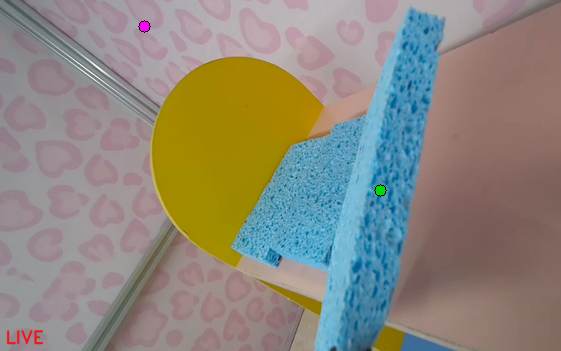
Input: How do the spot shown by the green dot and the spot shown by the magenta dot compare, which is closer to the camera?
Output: Closer: the spot shown by the green dot
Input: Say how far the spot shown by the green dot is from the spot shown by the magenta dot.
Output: Somewhere around 677 millimetres.
